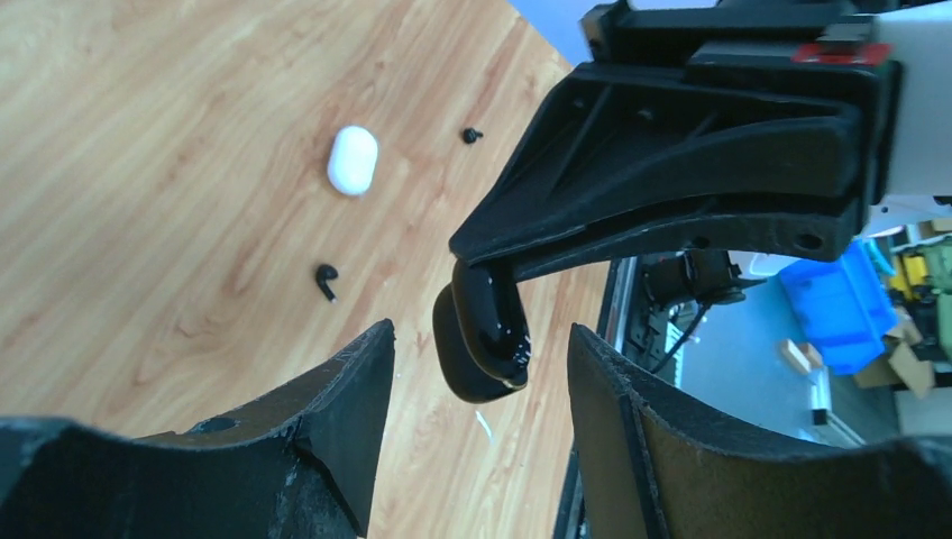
To reach the black earbud at (326,274), the hand has to go left.
The forward offset of the black earbud at (326,274) from the gripper's fingertips along the gripper's axis is 17.0 cm.
